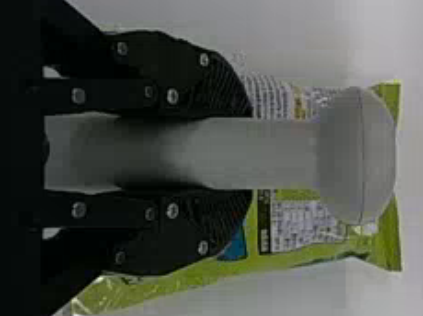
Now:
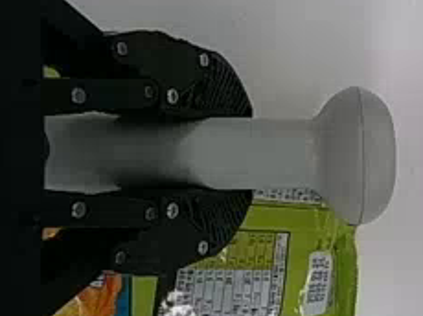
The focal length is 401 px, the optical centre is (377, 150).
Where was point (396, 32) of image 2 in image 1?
[395, 15]
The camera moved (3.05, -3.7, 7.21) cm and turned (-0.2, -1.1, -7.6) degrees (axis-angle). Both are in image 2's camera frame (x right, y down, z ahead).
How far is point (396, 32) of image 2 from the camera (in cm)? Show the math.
In image 1: (395, 15)
Lens distortion: small
Corrected for the turn = (395, 15) rotated by (0.2, 1.1, 7.6) degrees = (421, 17)
Shift in x = 421 − 396 = 25 px
Pixels from centre = 421 − 377 = 44 px
Depth = (focal length × move right − pixels from centre × move ahead) ÷ shift = (401 × 3.05 − 44 × 7.21) ÷ 25 = (1223.05 − 317.24) ÷ 25 = 905.81 ÷ 25 = 36.2 cm
